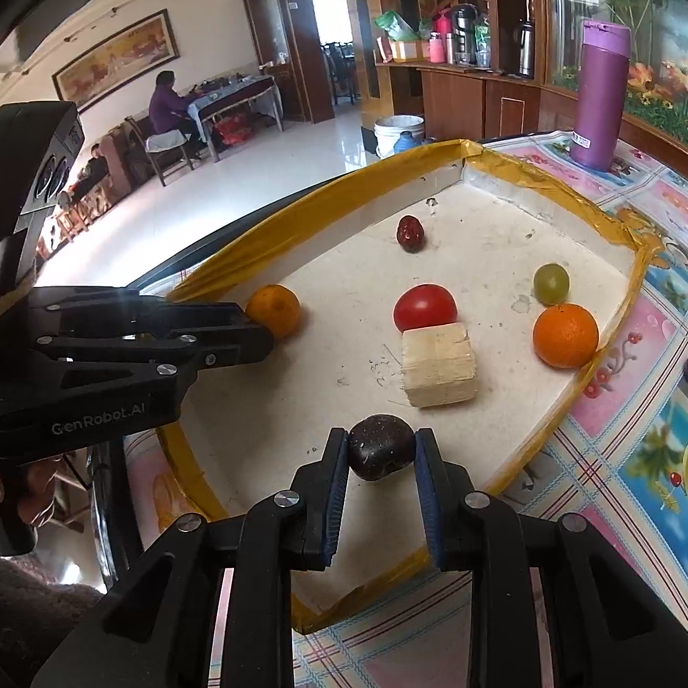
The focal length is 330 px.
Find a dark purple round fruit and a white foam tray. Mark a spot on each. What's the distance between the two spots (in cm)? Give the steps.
Dark purple round fruit: at (380, 450), depth ≈ 11.3 cm
White foam tray: at (327, 191), depth ≈ 19.6 cm
Difference across the image ≈ 14.7 cm
Depth difference = 19.6 - 11.3 = 8.3 cm
Straight-line distance = √(difference across the image² + depth difference²) = √(14.7² + 8.3²) = 16.9 cm
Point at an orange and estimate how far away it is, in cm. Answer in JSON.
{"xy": [274, 310], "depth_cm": 16.7}
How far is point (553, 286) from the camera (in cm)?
16.9
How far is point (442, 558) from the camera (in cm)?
6.2
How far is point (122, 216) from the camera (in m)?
2.371
